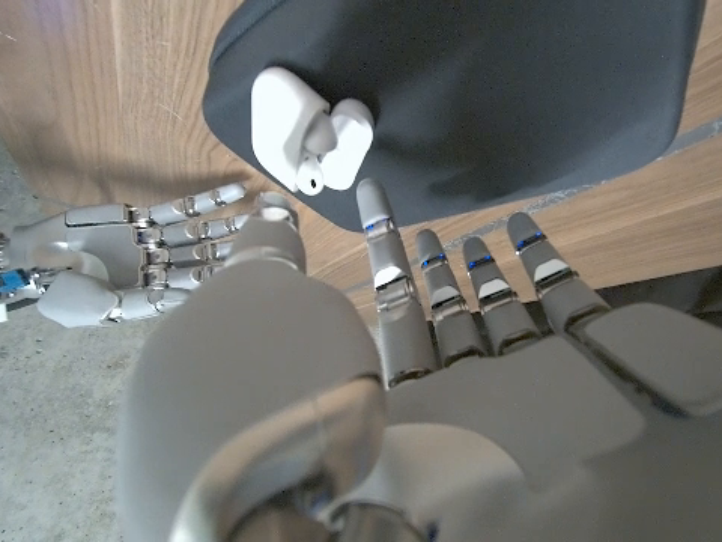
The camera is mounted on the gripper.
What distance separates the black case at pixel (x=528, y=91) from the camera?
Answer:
14.0 cm
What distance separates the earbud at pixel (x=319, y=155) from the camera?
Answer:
15.7 cm
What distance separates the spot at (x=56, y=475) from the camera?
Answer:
62.5 cm
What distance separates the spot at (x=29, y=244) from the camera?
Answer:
32.5 cm
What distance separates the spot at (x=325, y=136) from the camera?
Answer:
15.1 cm
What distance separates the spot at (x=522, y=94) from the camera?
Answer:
14.2 cm
